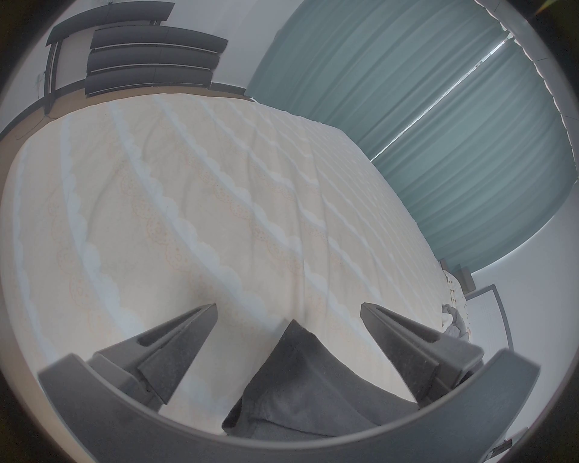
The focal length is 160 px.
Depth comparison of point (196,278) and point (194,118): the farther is point (194,118).
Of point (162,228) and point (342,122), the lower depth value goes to point (162,228).
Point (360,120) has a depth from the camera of one hundred fourteen centimetres.
